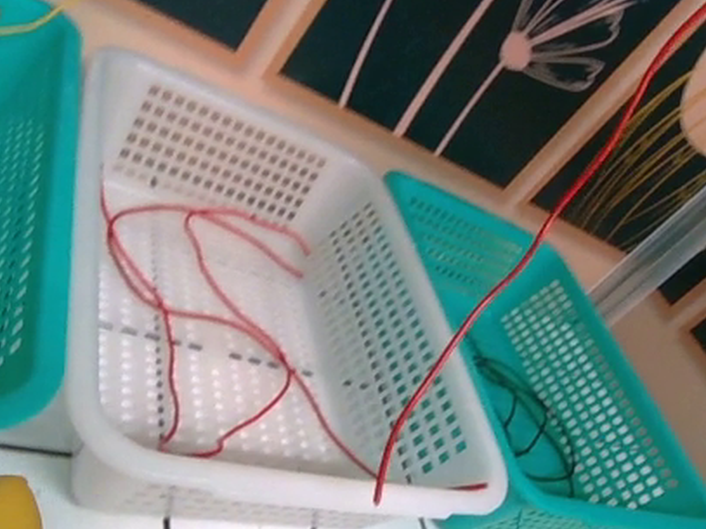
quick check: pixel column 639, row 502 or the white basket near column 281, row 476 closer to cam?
white basket near column 281, row 476
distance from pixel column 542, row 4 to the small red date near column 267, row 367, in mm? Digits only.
not in the image
